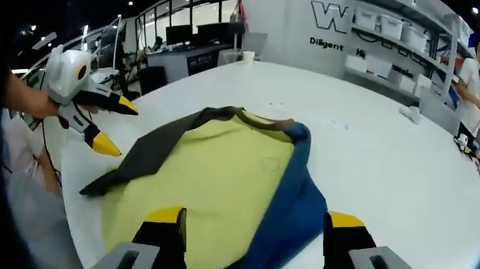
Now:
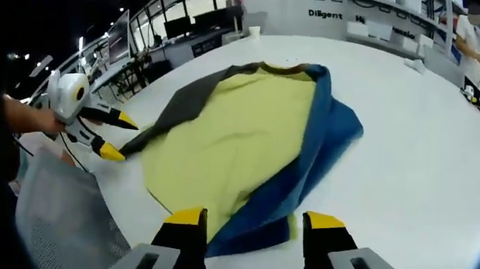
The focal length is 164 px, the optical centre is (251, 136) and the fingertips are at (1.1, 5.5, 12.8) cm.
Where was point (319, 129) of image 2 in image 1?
[278, 223]
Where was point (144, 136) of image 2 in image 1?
[107, 180]
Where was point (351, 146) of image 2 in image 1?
[310, 245]
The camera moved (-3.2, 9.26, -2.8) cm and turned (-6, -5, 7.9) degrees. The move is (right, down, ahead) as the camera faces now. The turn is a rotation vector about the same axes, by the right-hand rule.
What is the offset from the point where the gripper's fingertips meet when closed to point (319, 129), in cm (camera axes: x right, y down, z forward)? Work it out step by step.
Match in image 1: (278, 223)
Lens distortion: too large to triangulate
Depth by eye ≈ 19.3 cm
Right of the camera ≈ 8.5 cm
Down from the camera ≈ -0.9 cm
Offset = (right, down, depth) − fingertips = (8.5, -0.9, 19.3) − (1.1, 5.5, 12.8) = (7.4, -6.4, 6.5) cm
Between the fingers? no
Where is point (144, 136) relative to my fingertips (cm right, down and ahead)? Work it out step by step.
Match in image 1: (107, 180)
Lens distortion: too large to triangulate
Depth by eye ≈ 25.6 cm
Right of the camera ≈ -19.8 cm
Down from the camera ≈ -0.1 cm
Offset = (right, down, depth) − fingertips = (-19.8, -0.1, 25.6) − (1.1, 5.5, 12.8) = (-20.9, -5.6, 12.8) cm
Between the fingers? no
